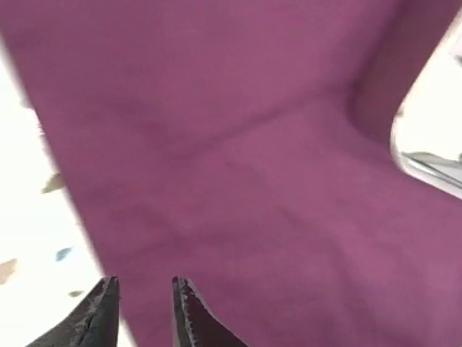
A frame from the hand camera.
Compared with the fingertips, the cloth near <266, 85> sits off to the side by 0.056 m to the right.
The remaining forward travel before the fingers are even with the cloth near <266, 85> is 0.128 m.
